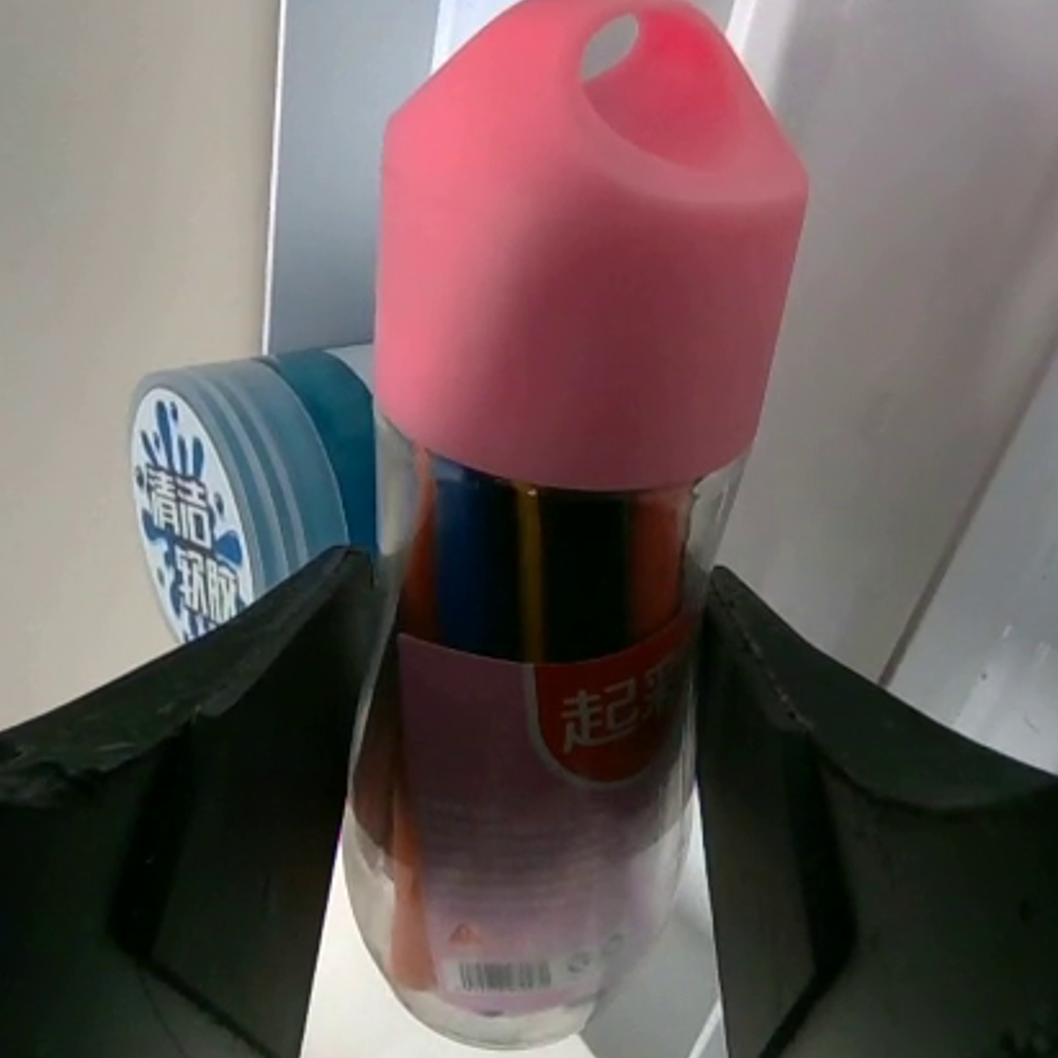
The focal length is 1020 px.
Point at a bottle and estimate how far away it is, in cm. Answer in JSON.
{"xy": [588, 238], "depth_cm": 9.4}
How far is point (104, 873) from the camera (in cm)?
6.2
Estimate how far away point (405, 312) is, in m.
0.10
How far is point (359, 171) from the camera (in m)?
0.23
